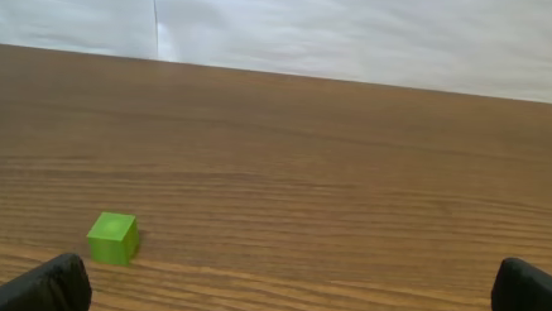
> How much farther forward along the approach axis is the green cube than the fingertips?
13.4 cm
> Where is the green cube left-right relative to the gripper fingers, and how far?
left by 13.5 cm
